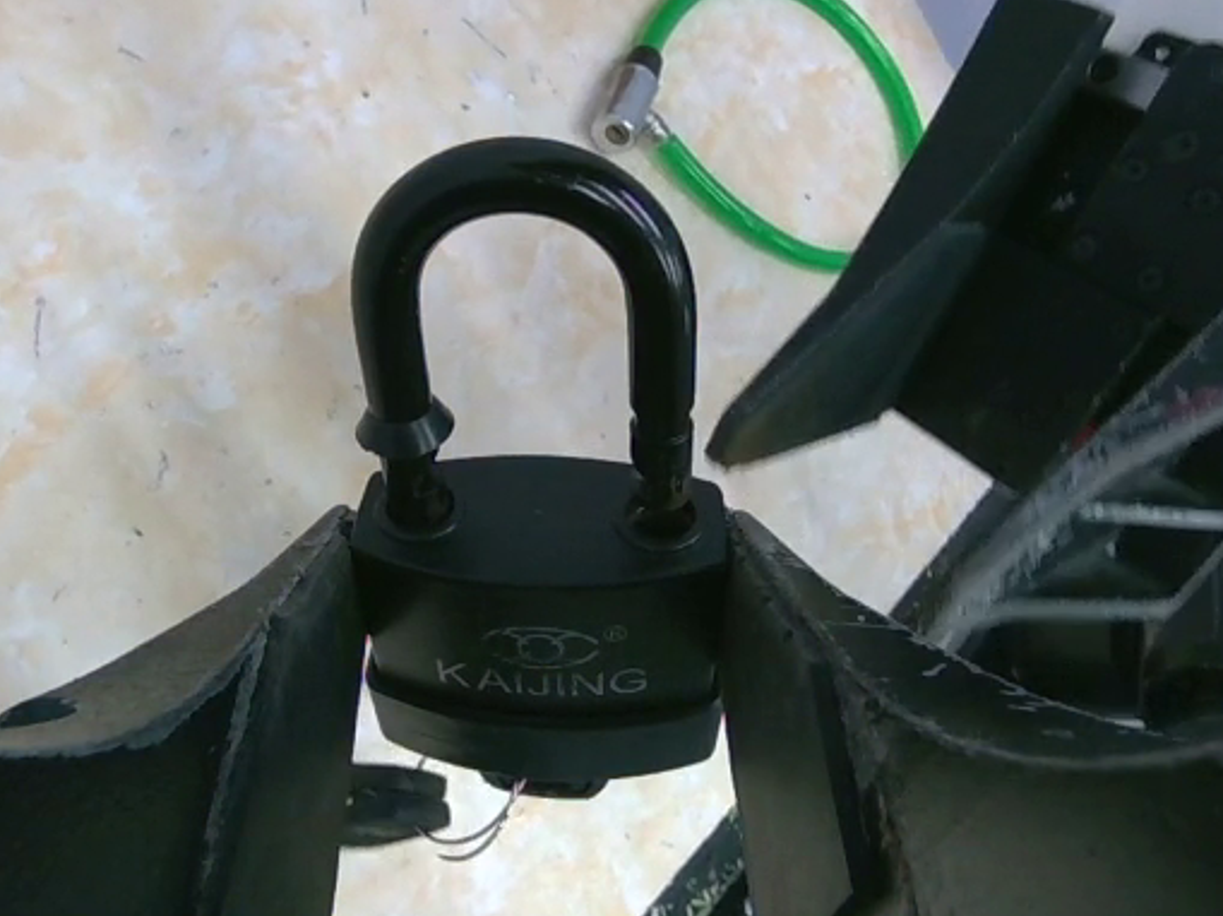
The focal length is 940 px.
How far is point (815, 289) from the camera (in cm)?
49.7
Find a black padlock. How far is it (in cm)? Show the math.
Pixel: (537, 592)
Edges: (383, 466), (690, 466)
Size in pixels = 690 − 383 = 307 px
True size ≈ 4.1 cm
Depth = focal length × true size ÷ size in pixels = 940 × 4.1 ÷ 307 = 12.6 cm
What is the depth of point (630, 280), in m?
0.107
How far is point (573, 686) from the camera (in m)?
0.127
